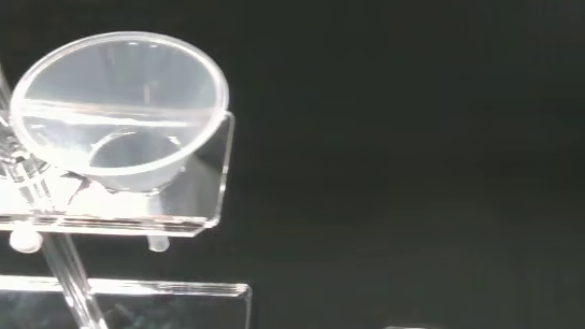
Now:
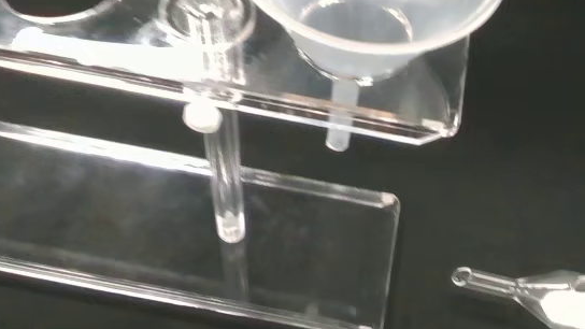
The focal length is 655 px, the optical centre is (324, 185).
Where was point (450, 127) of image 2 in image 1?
[212, 219]
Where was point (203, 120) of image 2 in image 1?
[26, 243]
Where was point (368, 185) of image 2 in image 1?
[224, 278]
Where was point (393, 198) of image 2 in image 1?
[245, 286]
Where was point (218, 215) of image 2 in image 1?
[83, 326]
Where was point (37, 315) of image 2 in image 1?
out of view
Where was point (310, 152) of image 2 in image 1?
[171, 257]
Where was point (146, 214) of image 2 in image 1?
out of view
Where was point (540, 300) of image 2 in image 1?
out of view
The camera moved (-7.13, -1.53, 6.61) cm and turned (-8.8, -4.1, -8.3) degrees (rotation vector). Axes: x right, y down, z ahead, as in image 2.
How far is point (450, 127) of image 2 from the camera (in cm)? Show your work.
Same point in image 1: (212, 219)
Lens distortion: small
Without the rotation = (212, 219) rotated by (8.8, 4.1, 8.3) degrees = (263, 105)
Shift in x = 263 − 450 = -187 px
Pixels from centre = 263 − 324 = -61 px
Depth = (focal length × move right − pixels from centre × move ahead) / shift = (655 × (-7.13) − (-61) × 6.61) / (-187) = (-4670.15 − (-403.21)) / (-187) = -4266.94 / (-187) = 22.8 cm
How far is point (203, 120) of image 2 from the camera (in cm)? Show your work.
Same point in image 1: (26, 243)
Lens distortion: small
Without the rotation = (26, 243) rotated by (8.8, 4.1, 8.3) degrees = (82, 103)
Shift in x = 82 − 203 = -121 px
Pixels from centre = 82 − 324 = -242 px
Depth = (focal length × move right − pixels from centre × move ahead) / shift = (655 × (-7.13) − (-242) × 6.61) / (-121) = (-4670.15 − (-1599.62)) / (-121) = -3070.53 / (-121) = 25.4 cm
